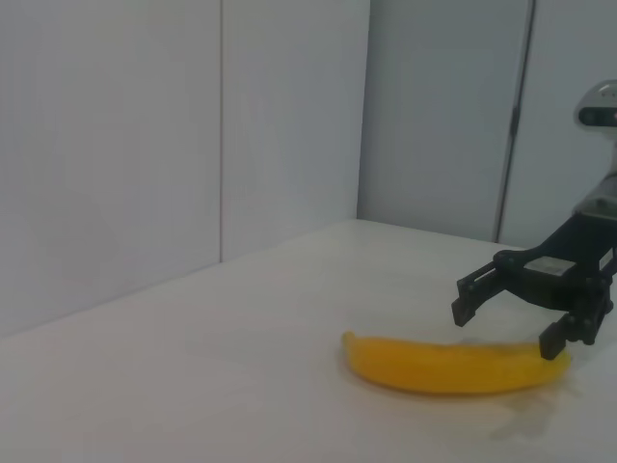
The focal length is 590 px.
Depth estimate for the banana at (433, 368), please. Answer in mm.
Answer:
~448 millimetres
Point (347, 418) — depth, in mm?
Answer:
~412 millimetres
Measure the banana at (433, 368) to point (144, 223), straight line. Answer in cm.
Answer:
~33.0 centimetres
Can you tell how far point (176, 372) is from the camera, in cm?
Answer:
~46.3 centimetres
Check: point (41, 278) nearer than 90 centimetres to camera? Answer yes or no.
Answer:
yes
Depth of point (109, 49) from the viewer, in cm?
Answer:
~53.3 centimetres
